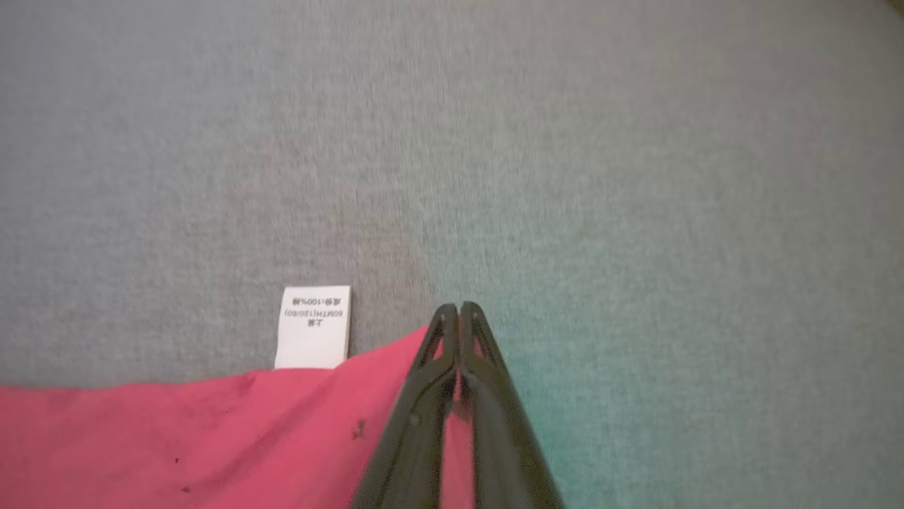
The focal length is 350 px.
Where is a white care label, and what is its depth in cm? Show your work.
Location: (312, 327)
Endpoints: (311, 368), (314, 286)
Size in pixels = √((314 - 311)² + (368 - 286)²) = 82 px
Physical size ≈ 3.2 cm
Distance from the camera = focal length · physical size / size in pixels = 350 · 3.2 / 82 = 13.7 cm
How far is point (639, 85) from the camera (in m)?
0.163
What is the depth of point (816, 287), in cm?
15.2
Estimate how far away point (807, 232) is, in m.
0.155
